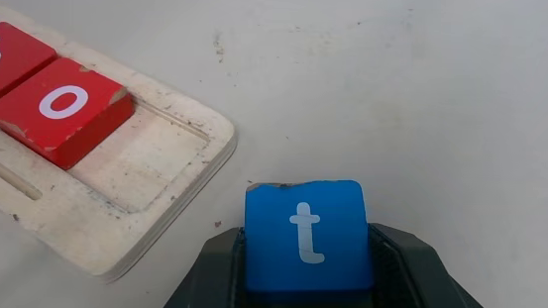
Counting pixel rows from the top of the image, which of the blue block at (x=306, y=229) or the red letter block at (x=66, y=109) has the higher row index? The blue block.
Which arrow key, right or left, moves a cursor on this image from the blue block at (x=306, y=229) toward the red letter block at (x=66, y=109)? Left.
Sweeping upward from the bottom border of the picture, would the red letter block at (x=66, y=109) be reached after the blue block at (x=306, y=229)? Yes.
From the viewpoint of someone looking back toward the camera, is the blue block at (x=306, y=229) right of the red letter block at (x=66, y=109)? No.
